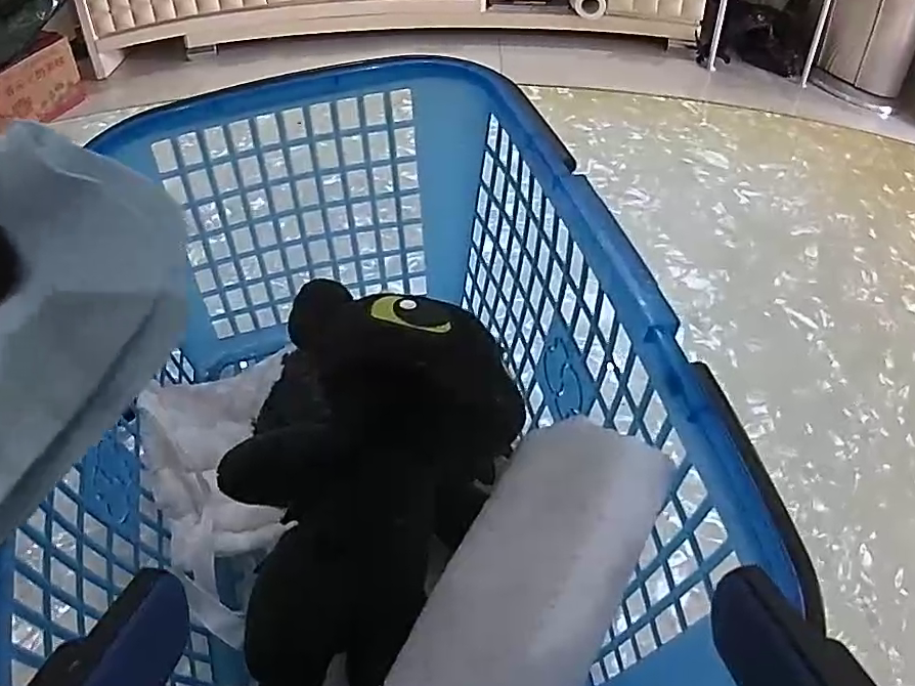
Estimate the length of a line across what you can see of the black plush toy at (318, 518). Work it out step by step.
Physical size ~ 6.3 cm
Endpoints: (218, 473), (426, 568)
Size in pixels = sqrt((426 - 218)**2 + (568 - 473)**2) = 229 px
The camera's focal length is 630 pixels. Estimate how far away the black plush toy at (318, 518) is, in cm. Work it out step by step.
Depth = focal length * physical size / size in pixels = 630 * 6.3 / 229 = 17.3 cm
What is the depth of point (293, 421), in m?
0.23
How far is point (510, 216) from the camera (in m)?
0.23
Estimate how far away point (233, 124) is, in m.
0.22
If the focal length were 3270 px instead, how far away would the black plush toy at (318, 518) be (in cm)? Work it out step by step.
Depth = focal length * physical size / size in pixels = 3270 * 6.3 / 229 = 90.0 cm
